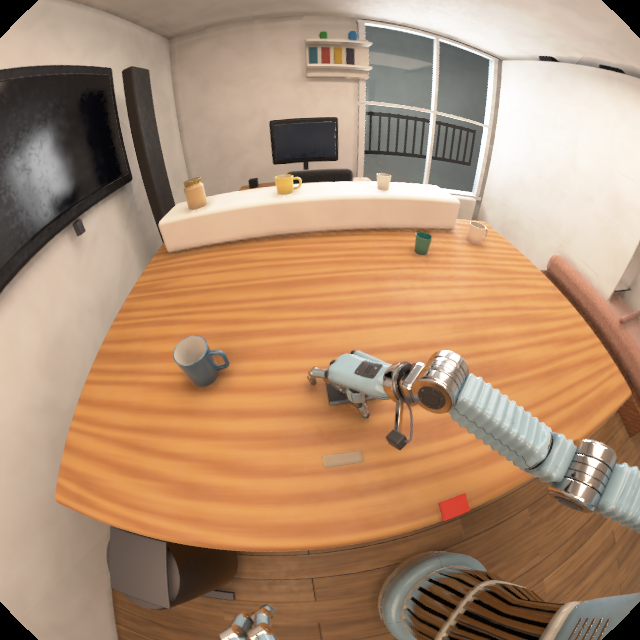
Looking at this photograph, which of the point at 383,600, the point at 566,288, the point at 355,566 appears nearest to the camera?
the point at 383,600

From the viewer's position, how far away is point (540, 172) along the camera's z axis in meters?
1.796

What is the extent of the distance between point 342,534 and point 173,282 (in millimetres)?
945

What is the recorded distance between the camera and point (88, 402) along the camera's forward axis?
489 millimetres

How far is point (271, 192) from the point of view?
102.9 centimetres

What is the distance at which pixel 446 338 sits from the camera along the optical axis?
25.07 inches

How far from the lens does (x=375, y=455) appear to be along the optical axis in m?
0.437

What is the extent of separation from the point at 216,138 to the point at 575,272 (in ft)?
13.496

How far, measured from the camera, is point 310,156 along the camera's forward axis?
1830mm

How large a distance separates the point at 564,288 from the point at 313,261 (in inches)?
105.49

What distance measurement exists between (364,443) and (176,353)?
446mm

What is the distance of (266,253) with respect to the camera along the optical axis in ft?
3.164

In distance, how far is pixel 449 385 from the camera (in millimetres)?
282

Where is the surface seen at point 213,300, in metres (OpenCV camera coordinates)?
(-0.341, -0.062, 0.773)

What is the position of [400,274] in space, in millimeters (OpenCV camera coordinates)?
(277, -156, 845)

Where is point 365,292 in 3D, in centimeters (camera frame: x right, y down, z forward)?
(14.0, -8.4, 77.8)

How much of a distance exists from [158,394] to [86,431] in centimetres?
26.0

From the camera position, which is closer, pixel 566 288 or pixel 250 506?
pixel 250 506

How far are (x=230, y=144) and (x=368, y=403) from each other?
10.109ft

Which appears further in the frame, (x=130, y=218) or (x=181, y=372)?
(x=130, y=218)

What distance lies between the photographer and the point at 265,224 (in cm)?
100.8

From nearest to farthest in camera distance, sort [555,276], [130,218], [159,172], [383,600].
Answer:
[383,600] < [159,172] < [130,218] < [555,276]
